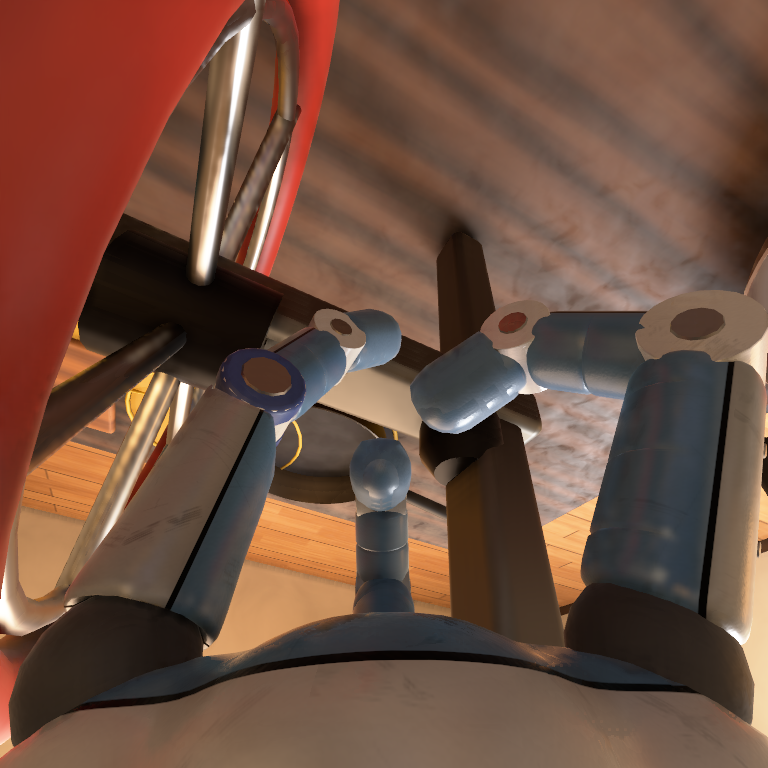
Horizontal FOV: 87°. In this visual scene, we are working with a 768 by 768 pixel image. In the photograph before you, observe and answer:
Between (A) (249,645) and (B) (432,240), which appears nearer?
(B) (432,240)

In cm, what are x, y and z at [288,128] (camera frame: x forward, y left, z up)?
(22.2, 5.3, 14.1)

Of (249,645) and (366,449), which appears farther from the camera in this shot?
(249,645)

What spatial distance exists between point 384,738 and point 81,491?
3.121 meters

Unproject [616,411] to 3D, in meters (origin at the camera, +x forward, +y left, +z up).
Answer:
(0.553, -0.320, -0.038)

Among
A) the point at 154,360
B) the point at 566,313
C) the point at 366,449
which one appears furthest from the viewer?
the point at 154,360

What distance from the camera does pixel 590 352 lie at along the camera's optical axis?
0.077 metres

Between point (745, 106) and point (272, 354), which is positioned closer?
point (272, 354)

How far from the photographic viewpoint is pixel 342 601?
3187 mm

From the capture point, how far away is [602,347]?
75 millimetres

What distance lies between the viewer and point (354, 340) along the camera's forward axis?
111 millimetres

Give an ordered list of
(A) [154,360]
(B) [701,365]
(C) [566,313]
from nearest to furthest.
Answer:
(B) [701,365] < (C) [566,313] < (A) [154,360]

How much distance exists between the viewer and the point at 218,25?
6.9 cm

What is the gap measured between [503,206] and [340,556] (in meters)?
2.918

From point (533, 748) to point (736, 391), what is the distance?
57mm

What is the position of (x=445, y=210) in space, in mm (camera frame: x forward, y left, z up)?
(377, -58, 163)

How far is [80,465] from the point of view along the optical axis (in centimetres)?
223.2

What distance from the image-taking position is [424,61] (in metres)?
0.300

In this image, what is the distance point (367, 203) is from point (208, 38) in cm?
33.1

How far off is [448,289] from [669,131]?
213 millimetres

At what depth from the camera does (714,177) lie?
341 millimetres

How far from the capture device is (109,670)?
43 mm

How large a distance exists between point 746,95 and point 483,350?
15.24 inches
